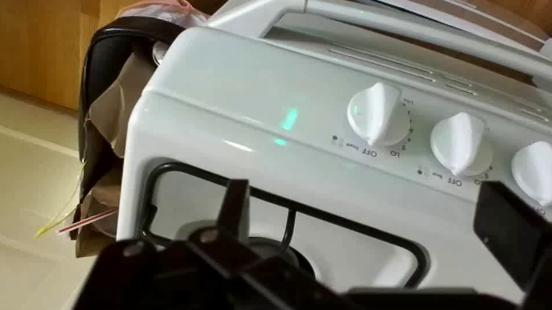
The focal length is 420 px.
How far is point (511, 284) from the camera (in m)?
0.325
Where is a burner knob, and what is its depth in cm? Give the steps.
Location: (543, 177)
Edges: (535, 142), (549, 205)
Size in the image = √((549 - 535)² + (205 - 142)²) = 65 px
True size ≈ 5.1 cm
Distance from the camera = focal length × true size / size in the image = 420 × 5.1 / 65 = 33.0 cm
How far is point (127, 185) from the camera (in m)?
0.332
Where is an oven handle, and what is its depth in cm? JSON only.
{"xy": [248, 21], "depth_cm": 37.3}
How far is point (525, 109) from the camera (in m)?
0.428
